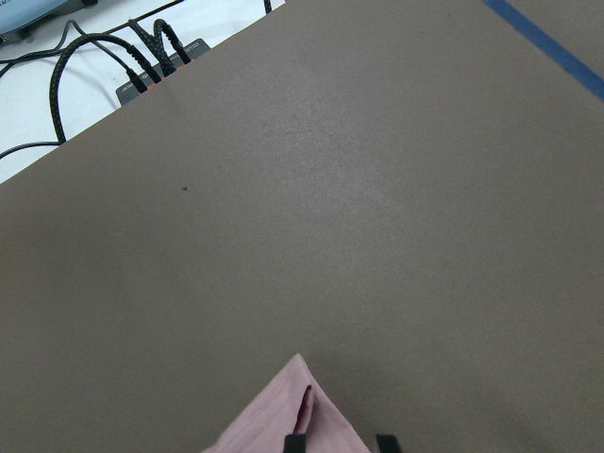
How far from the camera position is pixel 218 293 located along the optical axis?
22.5 cm

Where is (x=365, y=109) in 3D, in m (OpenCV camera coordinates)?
(0.036, -0.067, 0.252)

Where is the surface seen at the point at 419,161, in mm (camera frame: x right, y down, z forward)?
(62, -34, 234)

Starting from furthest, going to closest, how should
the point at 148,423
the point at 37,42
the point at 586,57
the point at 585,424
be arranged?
the point at 37,42
the point at 586,57
the point at 148,423
the point at 585,424

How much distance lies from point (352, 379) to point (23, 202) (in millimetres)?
221

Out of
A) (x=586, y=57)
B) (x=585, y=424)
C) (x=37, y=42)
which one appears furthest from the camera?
(x=37, y=42)

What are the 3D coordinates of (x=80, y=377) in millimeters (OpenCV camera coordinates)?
(-113, 77, 220)

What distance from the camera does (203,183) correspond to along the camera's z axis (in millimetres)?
251

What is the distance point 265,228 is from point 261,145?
52 mm

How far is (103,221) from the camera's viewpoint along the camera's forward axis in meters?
0.252

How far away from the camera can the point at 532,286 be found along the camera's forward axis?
0.664 ft

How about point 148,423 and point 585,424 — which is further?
point 148,423

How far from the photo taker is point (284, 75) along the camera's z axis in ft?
0.883

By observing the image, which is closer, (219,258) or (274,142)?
(219,258)

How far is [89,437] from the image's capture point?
20.9cm

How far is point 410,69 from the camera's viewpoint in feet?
0.841

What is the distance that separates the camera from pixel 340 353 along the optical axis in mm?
205

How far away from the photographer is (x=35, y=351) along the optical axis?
0.229 meters

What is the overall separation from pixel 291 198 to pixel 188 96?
100 millimetres

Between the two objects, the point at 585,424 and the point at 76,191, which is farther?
the point at 76,191

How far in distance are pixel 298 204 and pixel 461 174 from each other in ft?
0.284

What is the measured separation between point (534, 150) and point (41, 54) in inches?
18.61

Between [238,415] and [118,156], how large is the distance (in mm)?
167
